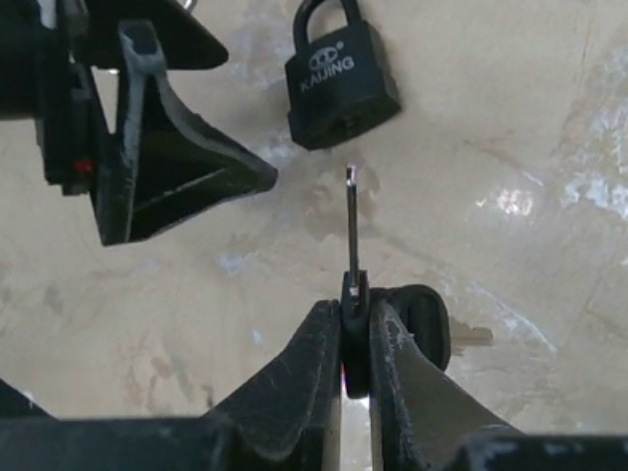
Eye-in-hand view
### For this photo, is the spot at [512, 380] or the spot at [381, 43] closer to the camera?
The spot at [512, 380]

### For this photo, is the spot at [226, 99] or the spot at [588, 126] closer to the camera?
The spot at [588, 126]

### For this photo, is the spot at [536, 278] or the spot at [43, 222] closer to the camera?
The spot at [536, 278]

